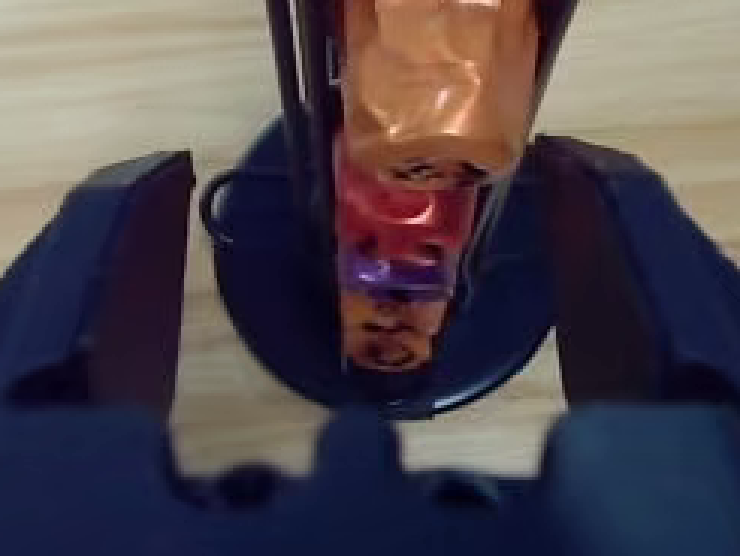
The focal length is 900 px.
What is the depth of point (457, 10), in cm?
10.6
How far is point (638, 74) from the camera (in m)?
0.308
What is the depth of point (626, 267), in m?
0.084
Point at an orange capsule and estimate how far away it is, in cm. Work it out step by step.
Position in the image: (439, 28)
Endpoints: (345, 71), (536, 71)
Size in pixels = 536 - 345 = 191 px
Actual size ≈ 2.3 cm
Depth = focal length × actual size / size in pixels = 900 × 2.3 / 191 = 10.8 cm
